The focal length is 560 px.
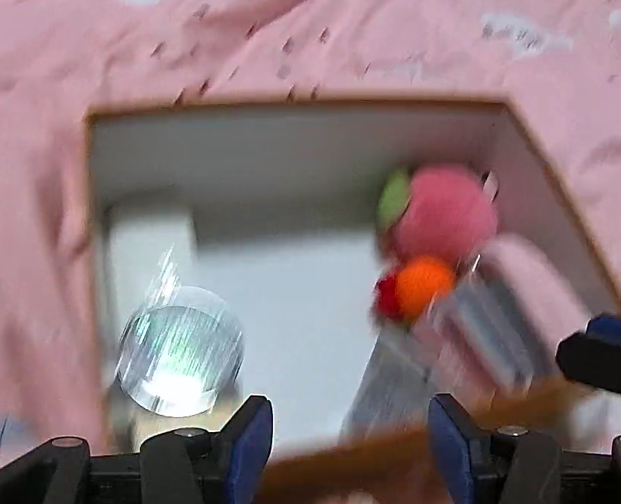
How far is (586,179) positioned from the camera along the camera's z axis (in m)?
0.418

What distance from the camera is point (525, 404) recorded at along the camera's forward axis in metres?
0.264

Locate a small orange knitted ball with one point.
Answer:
[426,284]

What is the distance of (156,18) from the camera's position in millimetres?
512

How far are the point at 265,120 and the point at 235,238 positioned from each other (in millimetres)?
102

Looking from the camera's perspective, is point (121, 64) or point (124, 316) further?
point (121, 64)

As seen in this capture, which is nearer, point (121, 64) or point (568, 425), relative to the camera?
point (568, 425)

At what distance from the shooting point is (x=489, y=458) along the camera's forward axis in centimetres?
9.9

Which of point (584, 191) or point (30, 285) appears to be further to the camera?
point (584, 191)

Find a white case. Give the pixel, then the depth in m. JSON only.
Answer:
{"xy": [148, 254], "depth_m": 0.364}

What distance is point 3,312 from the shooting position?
27.1cm

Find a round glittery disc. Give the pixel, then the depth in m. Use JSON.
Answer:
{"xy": [183, 349], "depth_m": 0.326}

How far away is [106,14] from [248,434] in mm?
546

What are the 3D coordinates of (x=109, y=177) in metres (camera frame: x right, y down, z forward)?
(-0.135, -0.050, 0.356)

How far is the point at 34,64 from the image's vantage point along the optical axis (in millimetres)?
411

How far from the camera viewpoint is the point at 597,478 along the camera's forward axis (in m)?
0.087

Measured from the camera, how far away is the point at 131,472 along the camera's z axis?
3.65 inches

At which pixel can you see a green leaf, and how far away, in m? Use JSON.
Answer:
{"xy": [395, 200], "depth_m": 0.405}

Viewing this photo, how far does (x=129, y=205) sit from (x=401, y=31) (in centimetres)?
43.0

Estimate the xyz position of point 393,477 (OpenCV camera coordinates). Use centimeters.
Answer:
(5.2, 14.5, 33.7)

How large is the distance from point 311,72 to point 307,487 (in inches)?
15.69
